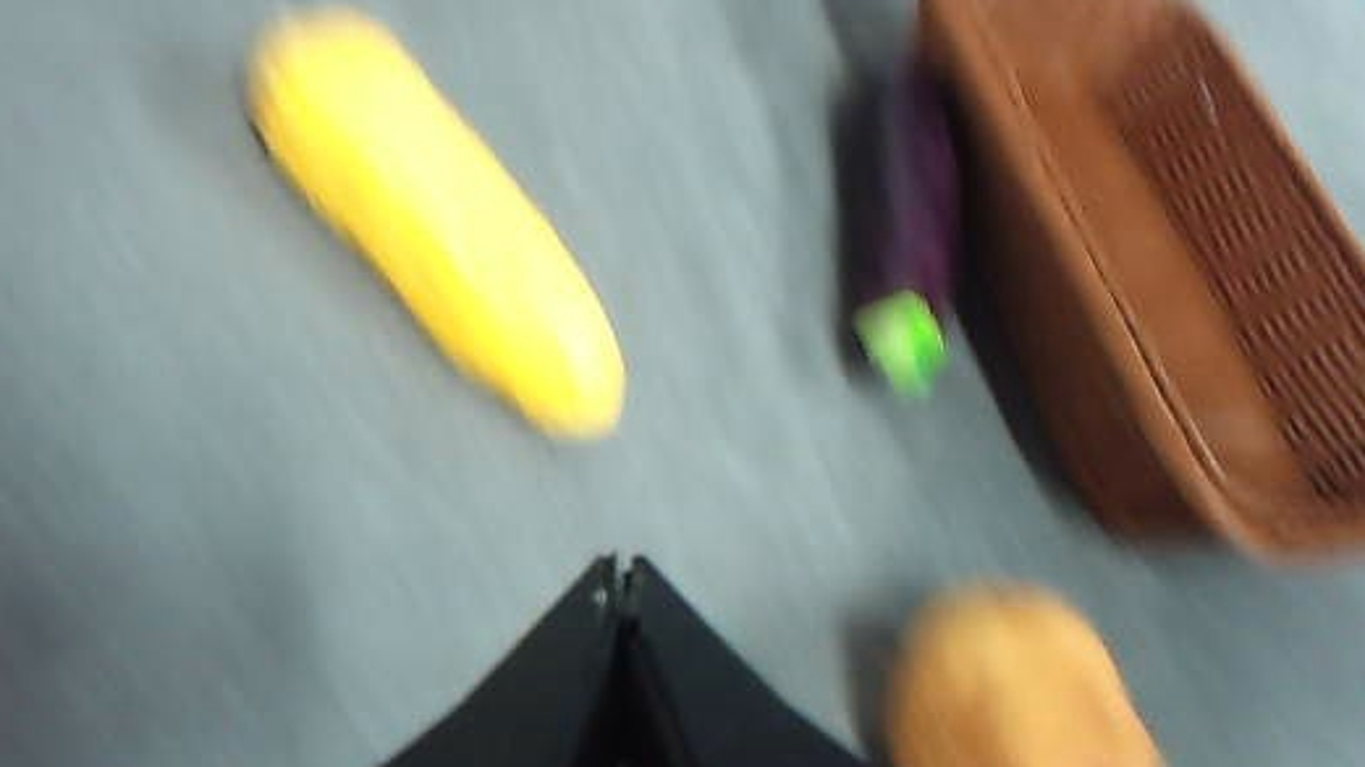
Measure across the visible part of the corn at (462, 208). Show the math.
Real size ≈ 4.7 cm
Edges: (381, 276), (508, 171)
Apparent size = √((508 - 381)² + (276 - 171)²) = 165 px
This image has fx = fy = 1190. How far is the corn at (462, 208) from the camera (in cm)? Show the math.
Depth = focal length × real size / apparent size = 1190 × 4.7 / 165 = 33.9 cm
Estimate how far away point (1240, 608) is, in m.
0.43
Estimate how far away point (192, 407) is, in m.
0.29
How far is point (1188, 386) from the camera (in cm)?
49.1
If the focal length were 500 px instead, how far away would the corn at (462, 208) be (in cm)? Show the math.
Depth = focal length × real size / apparent size = 500 × 4.7 / 165 = 14.2 cm
